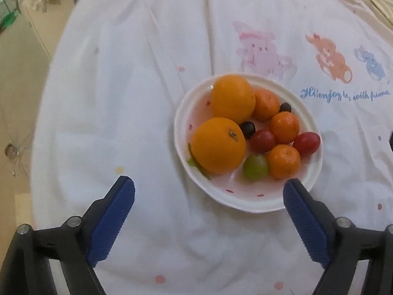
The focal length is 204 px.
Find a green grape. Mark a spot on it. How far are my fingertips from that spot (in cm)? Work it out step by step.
Where the fingertips would meet: pixel (207, 177), depth ≈ 13.1 cm
Green grape: pixel (255, 165), depth ≈ 22.3 cm
Forward = object depth - fingertip depth = 22.3 - 13.1 = 9.2 cm
Right of the fingertips ≈ 5.4 cm
Down from the fingertips ≈ 1.2 cm
Distance = sqrt(forward^2 + right^2 + down^2) = sqrt(9.2^2 + 5.4^2 + 1.2^2) = 10.7 cm
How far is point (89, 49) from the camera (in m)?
0.262
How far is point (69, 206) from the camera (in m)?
0.165
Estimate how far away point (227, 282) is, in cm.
16.6
